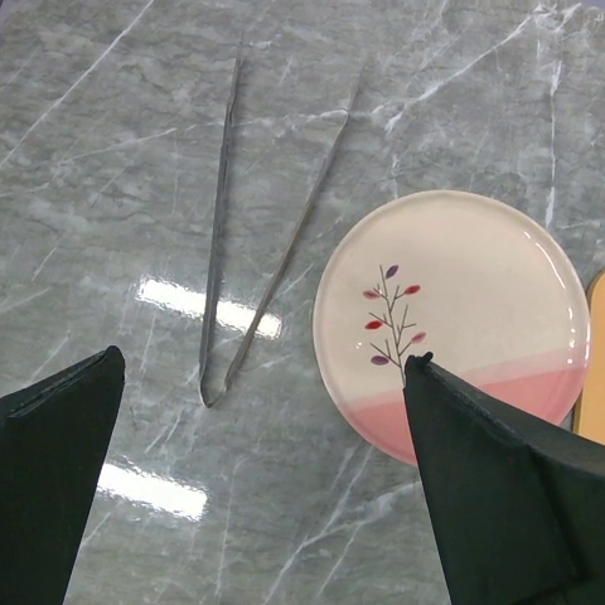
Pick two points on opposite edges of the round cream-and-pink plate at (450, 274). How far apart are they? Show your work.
Real span ~ 20.7 cm
Edge pixels: (317, 356), (579, 282)
Span in pixels = sqrt((579 - 317)**2 + (356 - 282)**2) = 272 px
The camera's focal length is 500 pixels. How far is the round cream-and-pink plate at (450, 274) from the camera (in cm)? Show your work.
Depth = focal length * real span / span in pixels = 500 * 20.7 / 272 = 38.1 cm
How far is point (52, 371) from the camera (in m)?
0.361
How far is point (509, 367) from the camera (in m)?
0.368
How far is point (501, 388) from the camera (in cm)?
36.6
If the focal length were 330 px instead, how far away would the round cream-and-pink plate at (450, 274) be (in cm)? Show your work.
Depth = focal length * real span / span in pixels = 330 * 20.7 / 272 = 25.1 cm
